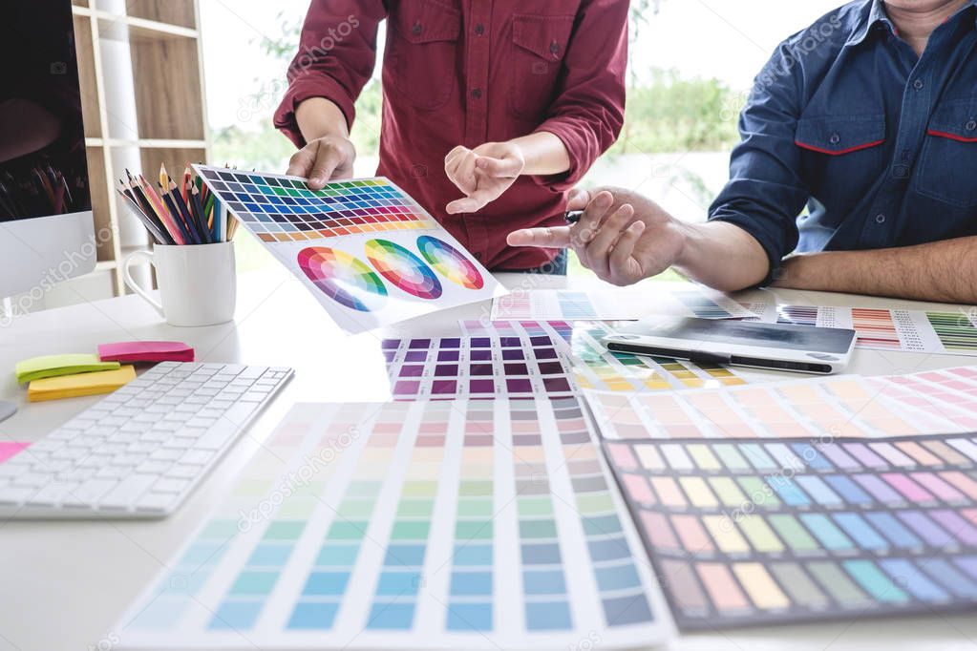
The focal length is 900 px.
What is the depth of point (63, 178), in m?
0.77
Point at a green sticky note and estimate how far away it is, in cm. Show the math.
Pixel: (60, 366)
Endpoints: (14, 370), (117, 362)
Size in the image = sqrt((117 - 14)**2 + (370 - 362)**2) = 103 px
True size ~ 8.0 cm
Depth = focal length * true size / size in the image = 900 * 8.0 / 103 = 69.9 cm
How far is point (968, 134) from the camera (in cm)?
109.4
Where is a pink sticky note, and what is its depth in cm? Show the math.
Pixel: (145, 351)
Endpoints: (98, 351), (193, 352)
Size in the image = sqrt((193 - 98)**2 + (352 - 351)**2) = 95 px
True size ~ 7.9 cm
Depth = focal length * true size / size in the image = 900 * 7.9 / 95 = 74.8 cm
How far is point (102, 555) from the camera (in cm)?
48.8
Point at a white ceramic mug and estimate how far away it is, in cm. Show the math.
Pixel: (190, 283)
Endpoints: (122, 266), (237, 293)
Size in the image = sqrt((237 - 122)**2 + (293 - 266)**2) = 118 px
True size ~ 11.4 cm
Depth = focal length * true size / size in the image = 900 * 11.4 / 118 = 86.9 cm
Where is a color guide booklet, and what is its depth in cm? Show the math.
Pixel: (354, 244)
Endpoints: (197, 171), (501, 294)
Size in the image = sqrt((501 - 197)**2 + (294 - 171)**2) = 328 px
True size ~ 31.4 cm
Depth = focal length * true size / size in the image = 900 * 31.4 / 328 = 86.2 cm
